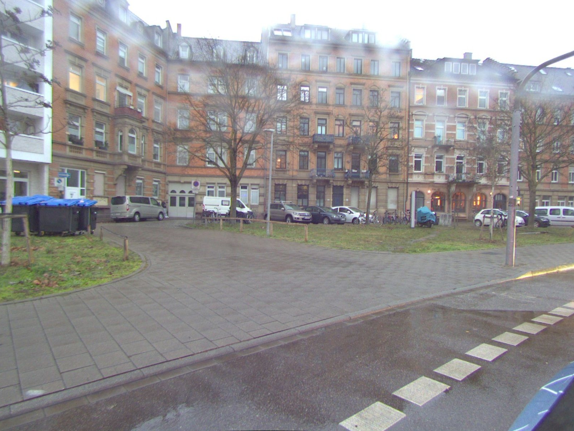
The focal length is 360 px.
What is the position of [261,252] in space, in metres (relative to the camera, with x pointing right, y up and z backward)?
(-0.76, -1.06, -10.53)

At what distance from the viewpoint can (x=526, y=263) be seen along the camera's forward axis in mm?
10392

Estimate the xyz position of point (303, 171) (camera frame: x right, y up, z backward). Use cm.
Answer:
(177, 452, -3861)

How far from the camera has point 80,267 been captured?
7391mm

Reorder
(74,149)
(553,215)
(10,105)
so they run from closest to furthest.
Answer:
(10,105) → (74,149) → (553,215)

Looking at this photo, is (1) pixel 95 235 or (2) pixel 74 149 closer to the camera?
(1) pixel 95 235

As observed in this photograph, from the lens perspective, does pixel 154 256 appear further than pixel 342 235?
No

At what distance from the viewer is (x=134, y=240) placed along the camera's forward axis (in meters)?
13.2

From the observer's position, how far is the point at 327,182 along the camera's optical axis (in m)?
39.0

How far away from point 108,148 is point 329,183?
2206 cm

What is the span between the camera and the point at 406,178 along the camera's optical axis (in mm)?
40558

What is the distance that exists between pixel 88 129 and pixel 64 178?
18.2ft

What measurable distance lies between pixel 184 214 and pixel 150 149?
720 cm

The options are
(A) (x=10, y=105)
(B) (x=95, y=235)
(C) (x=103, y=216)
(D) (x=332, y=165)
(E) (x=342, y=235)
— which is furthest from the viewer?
(D) (x=332, y=165)

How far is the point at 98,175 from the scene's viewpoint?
28.0 m

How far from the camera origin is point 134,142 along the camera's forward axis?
1194 inches

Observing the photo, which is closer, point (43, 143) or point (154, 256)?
point (154, 256)

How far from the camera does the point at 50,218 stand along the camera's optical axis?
13.3m

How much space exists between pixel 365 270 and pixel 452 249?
6049mm

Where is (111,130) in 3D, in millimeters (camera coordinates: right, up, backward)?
(-14691, 6840, -29019)

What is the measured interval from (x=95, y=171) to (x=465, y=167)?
127ft

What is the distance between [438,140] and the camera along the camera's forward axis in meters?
40.5

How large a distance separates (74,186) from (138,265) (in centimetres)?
2229
